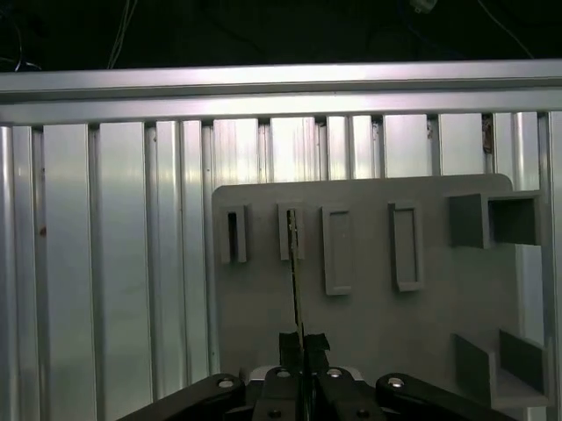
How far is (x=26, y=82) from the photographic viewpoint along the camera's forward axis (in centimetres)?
24.1

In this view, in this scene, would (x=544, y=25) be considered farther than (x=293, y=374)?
Yes

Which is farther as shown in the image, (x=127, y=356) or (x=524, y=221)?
(x=127, y=356)

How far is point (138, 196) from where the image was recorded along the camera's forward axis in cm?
24.4

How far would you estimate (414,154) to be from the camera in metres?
0.245

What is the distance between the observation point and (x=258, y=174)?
9.65 inches

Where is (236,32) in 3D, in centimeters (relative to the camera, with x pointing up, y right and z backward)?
(56.1, -13.6, -106.3)

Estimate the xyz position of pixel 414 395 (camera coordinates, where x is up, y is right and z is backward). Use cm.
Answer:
(-5.3, 3.9, -10.0)

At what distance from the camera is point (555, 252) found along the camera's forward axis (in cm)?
24.6

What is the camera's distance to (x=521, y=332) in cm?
24.4

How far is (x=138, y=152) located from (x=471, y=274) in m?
0.247

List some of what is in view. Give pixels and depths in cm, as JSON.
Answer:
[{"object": "ribbed bench", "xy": [114, 262], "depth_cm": 24.4}, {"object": "slot block", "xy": [284, 216], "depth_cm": 22.7}, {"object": "grey holder plate", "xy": [369, 324], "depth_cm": 23.6}]

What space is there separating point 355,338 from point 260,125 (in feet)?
0.535

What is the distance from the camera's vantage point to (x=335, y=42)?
1062 mm

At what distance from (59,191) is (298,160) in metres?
0.170

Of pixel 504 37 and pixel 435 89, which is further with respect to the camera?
pixel 504 37

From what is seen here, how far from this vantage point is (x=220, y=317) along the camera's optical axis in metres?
0.237

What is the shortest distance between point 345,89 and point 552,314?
21.9 centimetres
